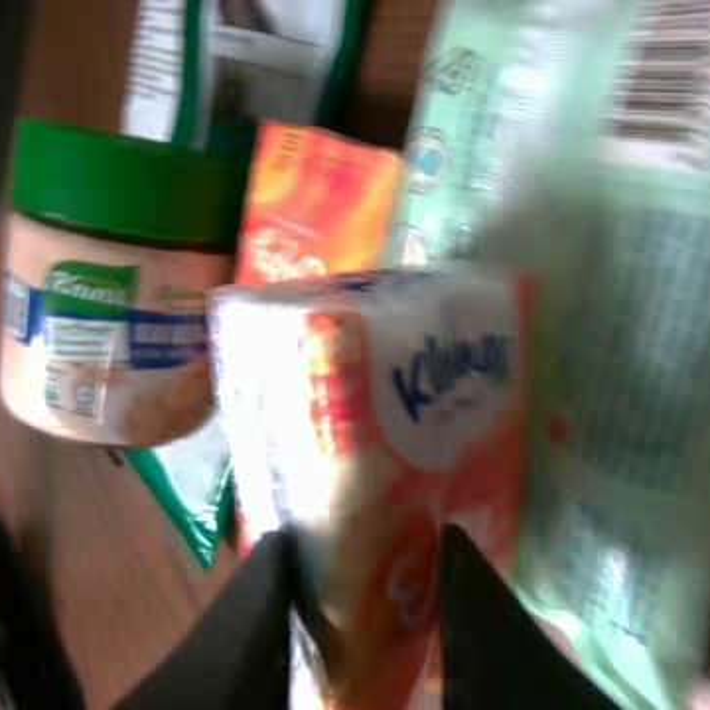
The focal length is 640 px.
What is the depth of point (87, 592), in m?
0.34
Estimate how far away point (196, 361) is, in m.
0.18
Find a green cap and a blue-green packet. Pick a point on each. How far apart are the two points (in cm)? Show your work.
Green cap: pixel (139, 188), depth ≈ 16.2 cm
Blue-green packet: pixel (643, 131), depth ≈ 9.6 cm
Difference across the image ≈ 9.9 cm
Depth difference = 16.2 - 9.6 = 6.6 cm
Straight-line distance = √(difference across the image² + depth difference²) = √(9.9² + 6.6²) = 11.9 cm
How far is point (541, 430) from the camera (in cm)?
11.0
